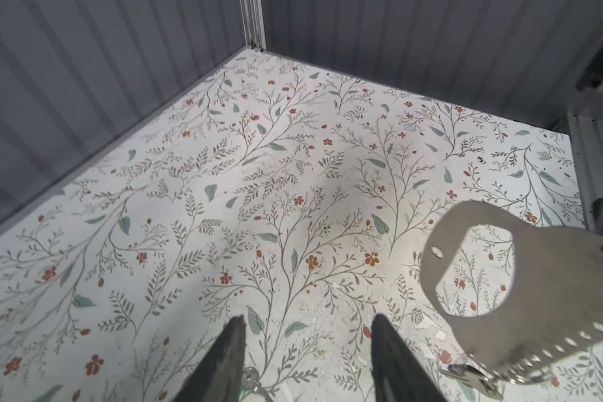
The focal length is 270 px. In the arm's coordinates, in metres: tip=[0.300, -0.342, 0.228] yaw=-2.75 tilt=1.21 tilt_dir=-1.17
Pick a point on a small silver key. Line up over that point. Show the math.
Small silver key: at (251, 379)
Where the gripper would land: (309, 400)
Gap right in the picture ≈ -0.058 m
Gap up in the picture ≈ 0.015 m
Picture right, in the arm's axes = (cos(yaw), sin(yaw)) = (cos(-2.75), sin(-2.75)) = (-0.924, -0.382)
Picture up, in the arm's axes = (-sin(yaw), cos(yaw)) = (0.382, -0.924)
Move = gap right × picture right + gap up × picture up = -0.058 × (-0.924, -0.382) + 0.015 × (0.382, -0.924) = (0.059, 0.008) m
New position = tip + move = (0.300, -0.342) + (0.059, 0.008) = (0.359, -0.334) m
Distance to move = √(0.059² + 0.008²) = 0.060 m
Lined up to begin with (within 0.02 m)? 0.060 ≥ 0.02, so no
